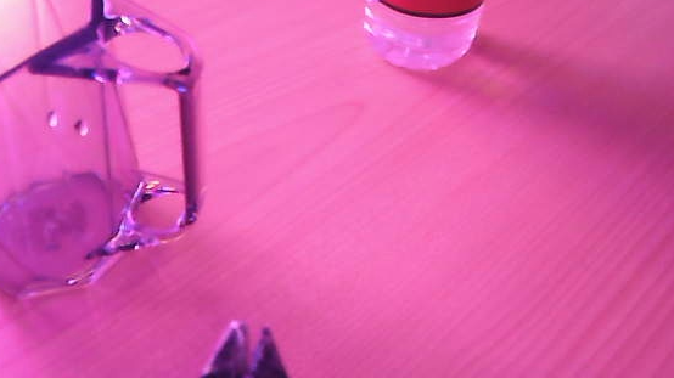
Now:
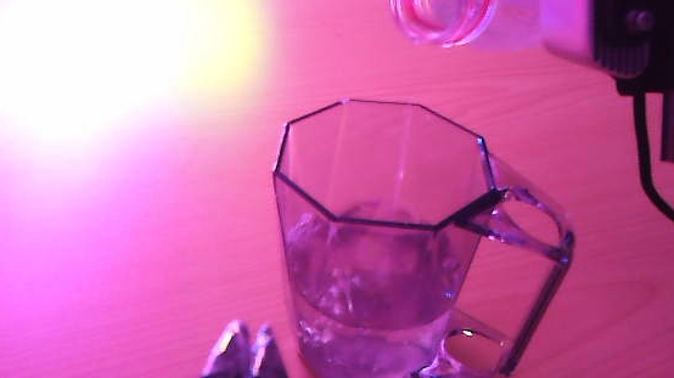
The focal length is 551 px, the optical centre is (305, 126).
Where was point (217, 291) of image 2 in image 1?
out of view
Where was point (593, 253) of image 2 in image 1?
[309, 87]
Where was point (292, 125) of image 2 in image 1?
out of view
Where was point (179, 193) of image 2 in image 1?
out of view
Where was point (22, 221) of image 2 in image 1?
out of view
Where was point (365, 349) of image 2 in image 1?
[15, 242]
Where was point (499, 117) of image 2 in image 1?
out of view
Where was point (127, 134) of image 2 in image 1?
out of view
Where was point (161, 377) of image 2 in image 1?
out of view
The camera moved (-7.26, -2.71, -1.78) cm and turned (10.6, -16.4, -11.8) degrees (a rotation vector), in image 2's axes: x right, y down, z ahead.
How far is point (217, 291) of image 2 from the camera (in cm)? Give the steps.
Same point in image 1: out of view, so can't triangulate
Depth by eye ≈ 27.8 cm
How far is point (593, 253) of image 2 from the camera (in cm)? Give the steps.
Same point in image 1: (309, 87)
Lens distortion: small
Without the rotation = (309, 87) rotated by (-10.6, 16.4, 11.8) degrees = (469, 208)
Parallax in x = 469 − 593 = -124 px
Pixels from centre = 469 − 305 = 164 px
Depth = (focal length × move right − pixels from centre × move ahead) ÷ parallax = (551 × (-7.26) − 164 × (-1.78)) ÷ (-124) = (-4000.26 − (-291.92)) ÷ (-124) = -3708.34 ÷ (-124) = 29.9 cm
